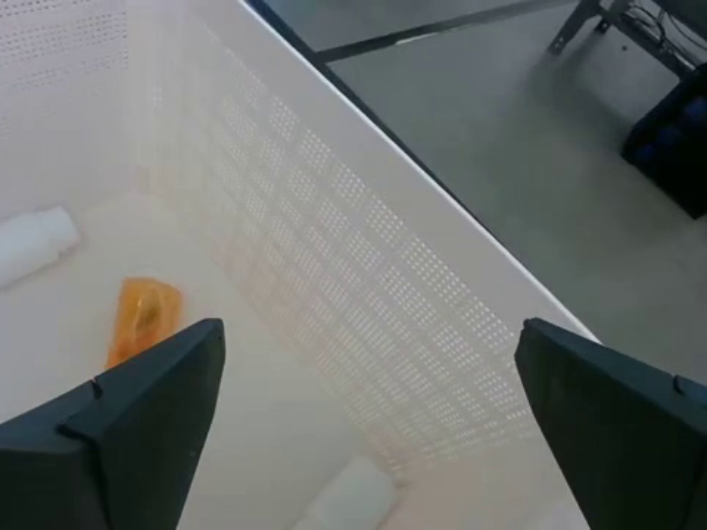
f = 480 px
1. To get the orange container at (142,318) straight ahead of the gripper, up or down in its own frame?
down
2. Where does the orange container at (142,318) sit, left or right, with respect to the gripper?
left
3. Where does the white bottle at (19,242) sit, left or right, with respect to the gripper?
left
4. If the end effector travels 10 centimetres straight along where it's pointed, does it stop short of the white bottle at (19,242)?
yes
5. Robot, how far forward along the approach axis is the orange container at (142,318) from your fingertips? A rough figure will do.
20 centimetres
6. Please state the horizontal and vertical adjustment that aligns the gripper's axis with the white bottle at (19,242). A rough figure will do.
23 centimetres to the left and 5 centimetres down
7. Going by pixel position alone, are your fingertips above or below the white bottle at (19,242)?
below
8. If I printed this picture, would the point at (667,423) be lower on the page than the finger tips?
yes
